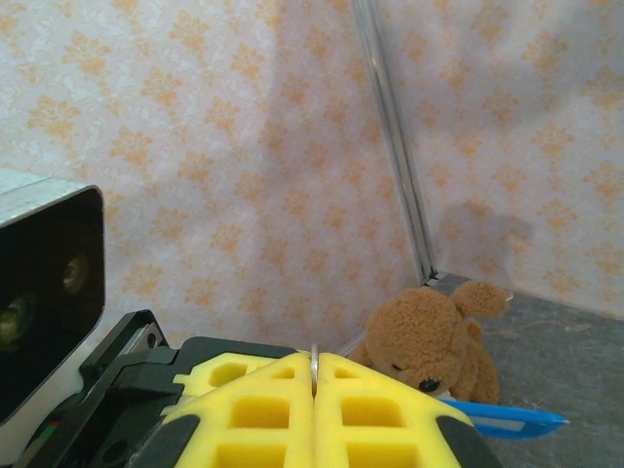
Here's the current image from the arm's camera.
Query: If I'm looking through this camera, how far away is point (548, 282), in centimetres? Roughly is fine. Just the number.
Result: 67
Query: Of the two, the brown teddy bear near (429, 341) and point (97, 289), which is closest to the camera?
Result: point (97, 289)
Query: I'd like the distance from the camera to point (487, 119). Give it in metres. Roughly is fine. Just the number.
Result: 0.63
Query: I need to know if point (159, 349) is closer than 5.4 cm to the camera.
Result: no
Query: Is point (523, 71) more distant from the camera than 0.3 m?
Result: yes
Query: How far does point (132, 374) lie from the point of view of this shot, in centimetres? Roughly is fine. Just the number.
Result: 11
